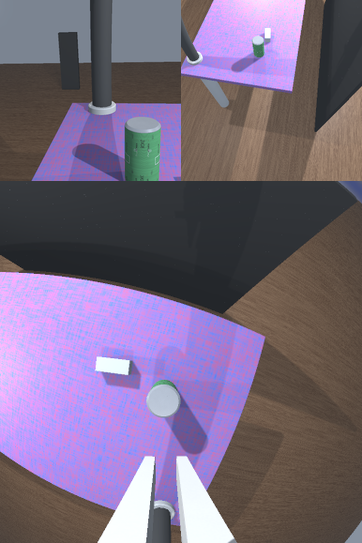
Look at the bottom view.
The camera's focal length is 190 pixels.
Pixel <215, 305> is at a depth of one hundred twelve centimetres.
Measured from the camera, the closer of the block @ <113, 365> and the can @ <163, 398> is the can.
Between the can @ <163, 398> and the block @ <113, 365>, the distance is sixteen centimetres.
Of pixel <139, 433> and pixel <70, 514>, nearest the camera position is pixel <139, 433>.
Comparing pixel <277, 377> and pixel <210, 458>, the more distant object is pixel <277, 377>.
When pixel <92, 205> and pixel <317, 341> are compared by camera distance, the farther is pixel <317, 341>.
